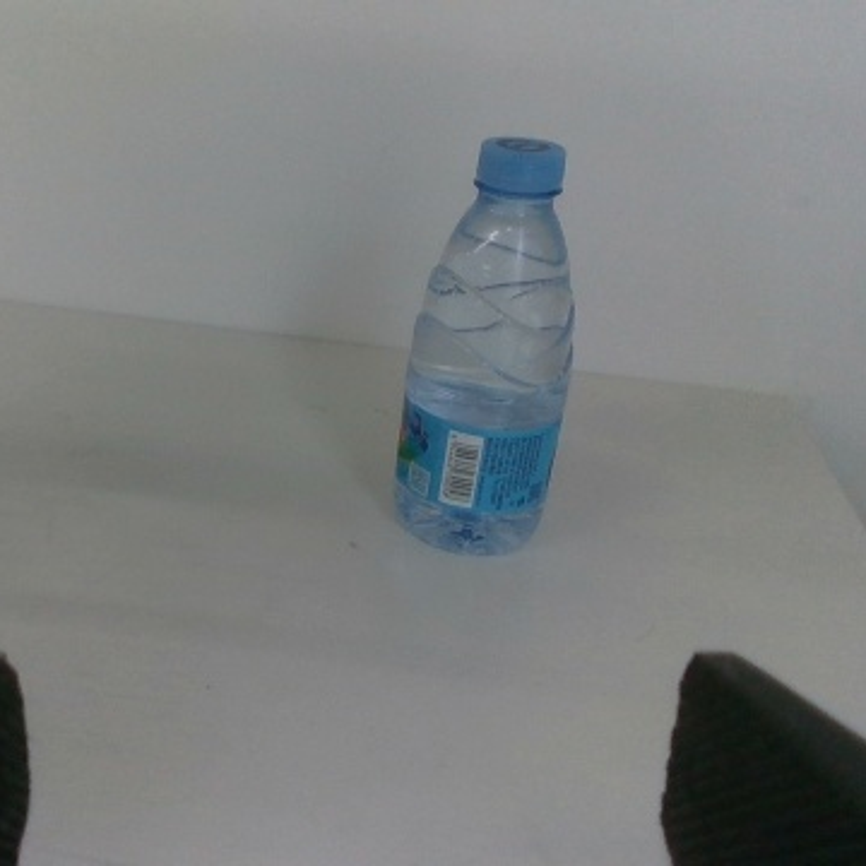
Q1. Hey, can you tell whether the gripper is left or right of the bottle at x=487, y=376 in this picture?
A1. left

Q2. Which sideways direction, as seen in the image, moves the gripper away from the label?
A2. left

